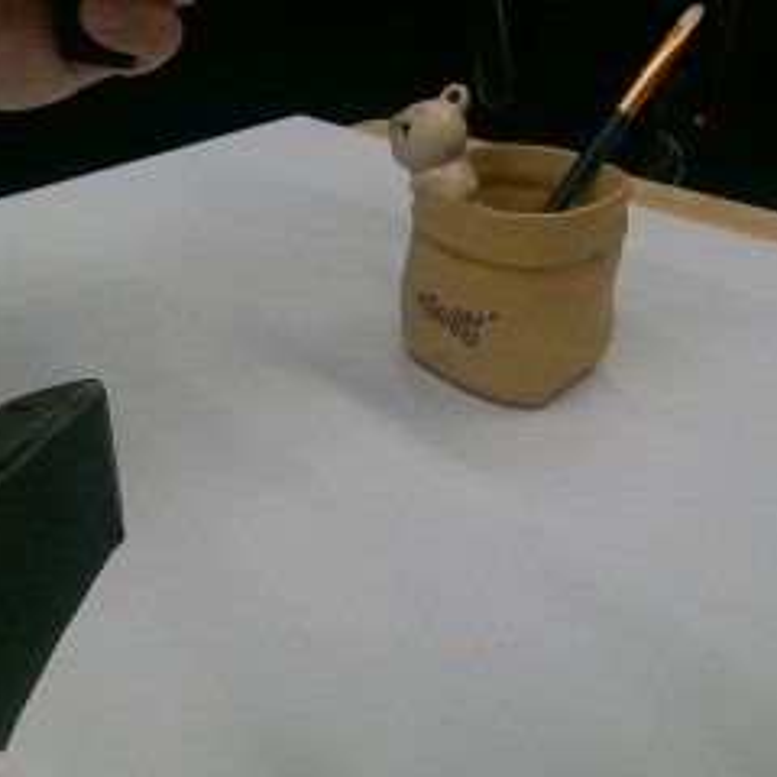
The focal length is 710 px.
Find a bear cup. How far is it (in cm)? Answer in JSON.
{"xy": [509, 280], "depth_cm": 23.6}
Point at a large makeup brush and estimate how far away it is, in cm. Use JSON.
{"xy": [610, 137], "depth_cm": 25.3}
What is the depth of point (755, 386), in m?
0.27
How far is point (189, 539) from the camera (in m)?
0.22
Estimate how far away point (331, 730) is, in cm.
16.7
